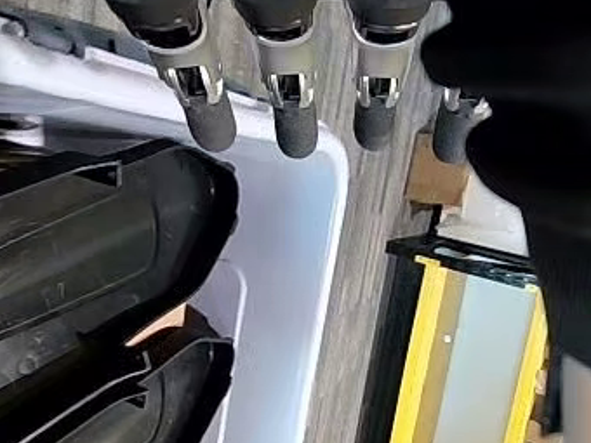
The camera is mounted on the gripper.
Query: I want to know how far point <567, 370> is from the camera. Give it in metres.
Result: 0.061
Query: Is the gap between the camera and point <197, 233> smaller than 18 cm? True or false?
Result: False.
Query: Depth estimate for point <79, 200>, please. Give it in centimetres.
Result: 32.2
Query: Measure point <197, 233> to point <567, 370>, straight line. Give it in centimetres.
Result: 36.5
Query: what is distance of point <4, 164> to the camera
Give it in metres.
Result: 0.285
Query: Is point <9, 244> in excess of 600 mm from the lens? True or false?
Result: False.
